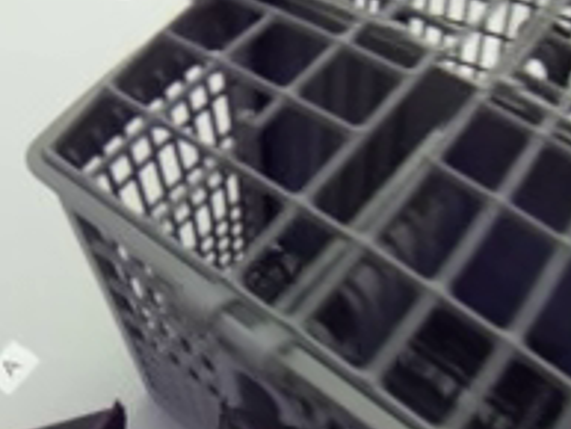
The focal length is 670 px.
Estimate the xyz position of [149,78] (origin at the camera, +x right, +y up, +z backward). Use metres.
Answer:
(-0.029, 0.029, -0.140)

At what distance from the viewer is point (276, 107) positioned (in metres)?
0.140

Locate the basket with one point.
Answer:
(504,270)

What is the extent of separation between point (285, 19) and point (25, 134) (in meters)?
0.191

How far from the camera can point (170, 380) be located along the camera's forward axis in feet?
0.574

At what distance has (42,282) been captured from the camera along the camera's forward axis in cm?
24.6

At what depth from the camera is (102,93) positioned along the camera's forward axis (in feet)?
0.427

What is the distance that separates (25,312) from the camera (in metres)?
0.238

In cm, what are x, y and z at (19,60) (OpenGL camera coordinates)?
(-13.9, 8.4, -33.0)

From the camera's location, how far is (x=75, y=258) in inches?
9.94

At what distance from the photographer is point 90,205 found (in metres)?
0.117

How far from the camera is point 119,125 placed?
0.133m
